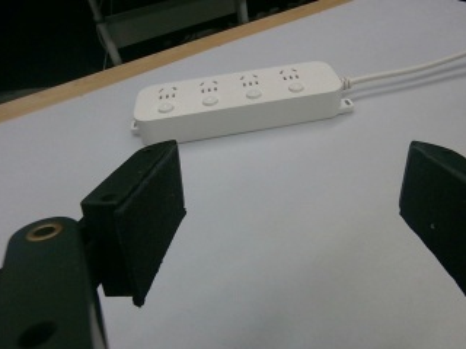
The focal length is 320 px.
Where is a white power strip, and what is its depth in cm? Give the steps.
Position in the image: (188, 111)
Edges: (134, 118), (341, 87)
Size in pixels = sqrt((341 - 134)**2 + (118 - 87)**2) = 209 px
True size ~ 19.8 cm
Depth = focal length * true size / size in pixels = 320 * 19.8 / 209 = 30.3 cm
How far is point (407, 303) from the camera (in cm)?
18.2
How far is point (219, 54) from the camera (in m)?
0.459
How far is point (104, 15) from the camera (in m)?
1.596
